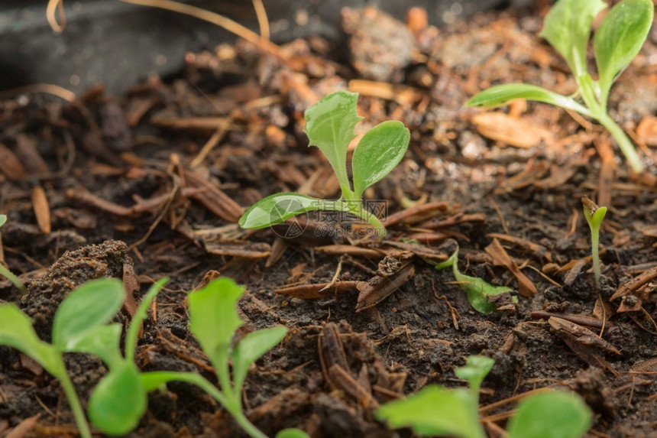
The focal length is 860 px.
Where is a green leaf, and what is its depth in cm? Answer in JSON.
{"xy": [523, 92], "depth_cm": 25.2}
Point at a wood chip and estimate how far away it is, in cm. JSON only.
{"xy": [318, 290], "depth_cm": 23.0}
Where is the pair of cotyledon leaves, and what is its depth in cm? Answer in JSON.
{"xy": [334, 147], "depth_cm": 22.5}
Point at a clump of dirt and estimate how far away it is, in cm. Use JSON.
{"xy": [71, 280], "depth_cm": 21.2}
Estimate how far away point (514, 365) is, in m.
0.209
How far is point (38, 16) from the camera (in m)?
0.318
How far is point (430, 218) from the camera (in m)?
0.258
